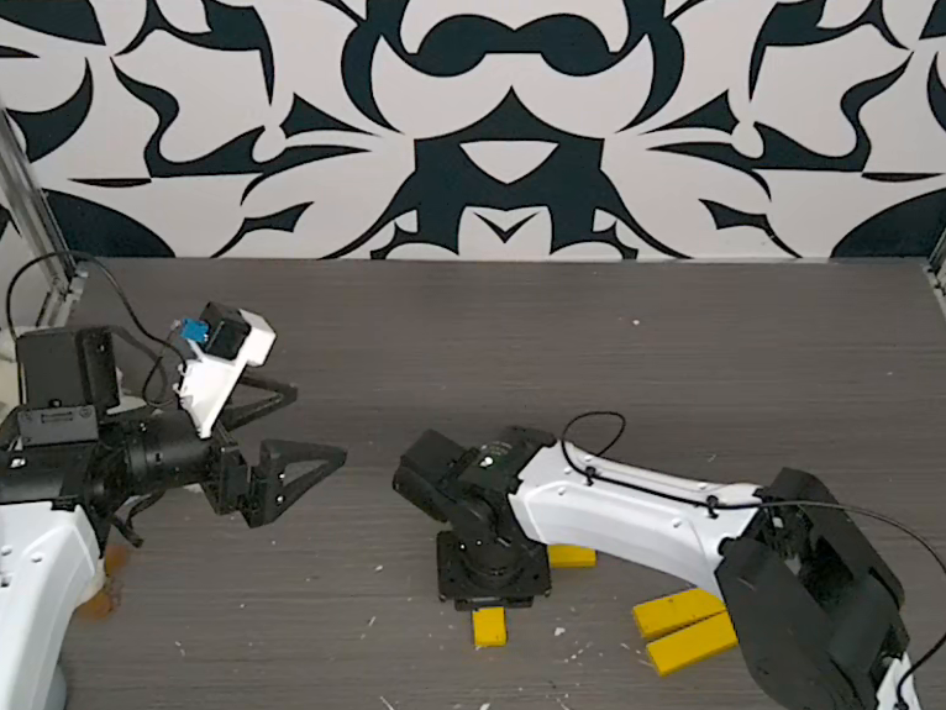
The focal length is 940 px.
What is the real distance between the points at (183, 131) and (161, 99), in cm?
4.4
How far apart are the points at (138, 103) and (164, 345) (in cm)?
55.4
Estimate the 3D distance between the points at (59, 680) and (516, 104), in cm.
77.1
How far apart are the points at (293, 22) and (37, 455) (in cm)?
60.6
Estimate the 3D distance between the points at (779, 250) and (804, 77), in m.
0.274
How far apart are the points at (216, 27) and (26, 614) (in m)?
0.717
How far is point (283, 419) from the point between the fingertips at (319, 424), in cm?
3.6
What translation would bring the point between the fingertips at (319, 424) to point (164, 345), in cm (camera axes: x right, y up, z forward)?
-8.8, 6.2, -11.5
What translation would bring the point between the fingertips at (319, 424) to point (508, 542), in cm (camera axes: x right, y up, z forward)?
15.1, -8.6, -5.3
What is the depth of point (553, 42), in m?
1.029
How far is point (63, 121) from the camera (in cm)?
109.4
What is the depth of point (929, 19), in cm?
101.0
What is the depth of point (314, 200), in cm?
119.8
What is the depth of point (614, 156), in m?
1.139
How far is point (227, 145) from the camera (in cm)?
112.5
